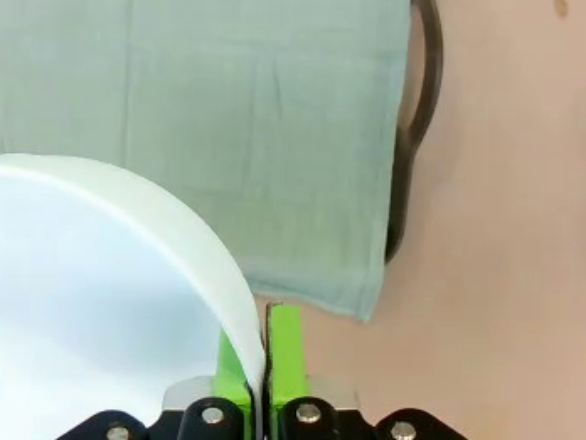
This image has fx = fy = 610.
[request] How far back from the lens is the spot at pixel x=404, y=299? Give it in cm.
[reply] Around 45.0 cm
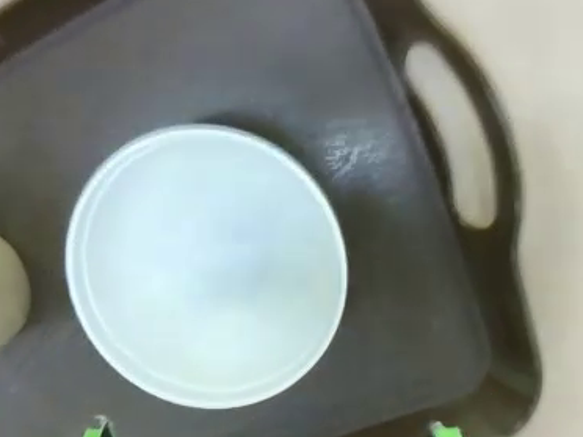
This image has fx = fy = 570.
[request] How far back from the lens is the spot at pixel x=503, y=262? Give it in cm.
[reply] Around 25.4 cm
